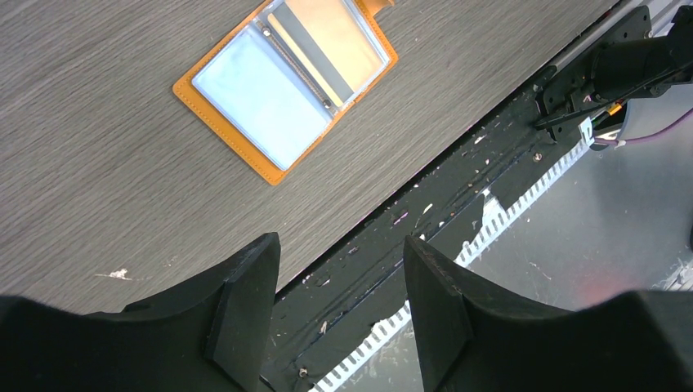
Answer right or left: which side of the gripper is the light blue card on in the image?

Left.

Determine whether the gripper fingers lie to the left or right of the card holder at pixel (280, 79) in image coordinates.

Right.

